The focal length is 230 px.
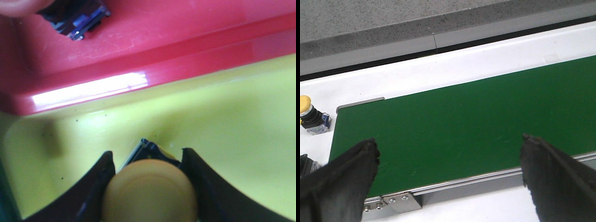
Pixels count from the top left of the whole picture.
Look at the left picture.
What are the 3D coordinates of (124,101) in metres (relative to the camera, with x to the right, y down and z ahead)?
(-0.016, -0.003, 0.170)

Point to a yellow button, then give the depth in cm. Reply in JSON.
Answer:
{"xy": [150, 191], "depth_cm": 8.6}

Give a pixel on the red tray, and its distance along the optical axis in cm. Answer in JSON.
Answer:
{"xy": [185, 46], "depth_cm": 14.9}

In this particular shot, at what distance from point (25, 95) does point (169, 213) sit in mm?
118

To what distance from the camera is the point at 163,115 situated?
0.572 ft

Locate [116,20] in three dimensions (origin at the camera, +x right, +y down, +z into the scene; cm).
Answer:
(-2.1, -6.1, 16.4)

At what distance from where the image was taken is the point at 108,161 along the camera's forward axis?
0.328 ft

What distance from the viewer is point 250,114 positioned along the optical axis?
0.555 feet

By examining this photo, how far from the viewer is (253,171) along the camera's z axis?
0.176m

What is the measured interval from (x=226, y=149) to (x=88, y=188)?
0.412 feet

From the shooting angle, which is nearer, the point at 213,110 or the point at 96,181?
the point at 96,181

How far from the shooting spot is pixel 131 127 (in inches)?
7.01

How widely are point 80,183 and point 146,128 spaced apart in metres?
0.098

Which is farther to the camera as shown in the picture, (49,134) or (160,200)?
(49,134)

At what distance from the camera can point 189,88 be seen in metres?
0.168

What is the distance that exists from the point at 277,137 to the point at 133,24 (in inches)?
5.27

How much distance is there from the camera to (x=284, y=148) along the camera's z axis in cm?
17.1

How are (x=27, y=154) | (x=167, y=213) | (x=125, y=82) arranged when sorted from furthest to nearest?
(x=27, y=154), (x=125, y=82), (x=167, y=213)

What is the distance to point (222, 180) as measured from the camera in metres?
0.083

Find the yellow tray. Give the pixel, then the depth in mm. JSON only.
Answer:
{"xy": [240, 120], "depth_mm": 170}
